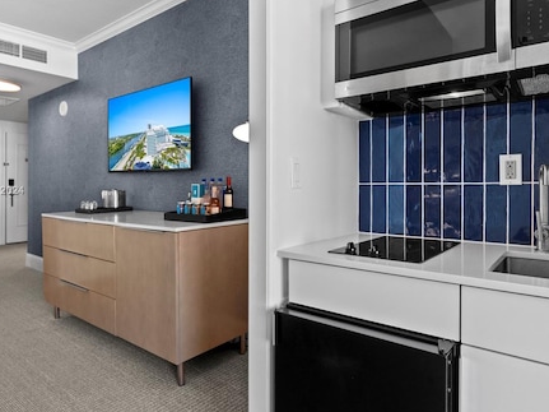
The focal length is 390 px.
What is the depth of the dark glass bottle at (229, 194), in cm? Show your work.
Edges: (228, 175), (228, 209)
Real size ≈ 22.5 cm
Size in the image = 209 − 175 = 34 px
Depth = focal length × real size / size in the image = 390 × 22.5 / 34 = 258.1 cm
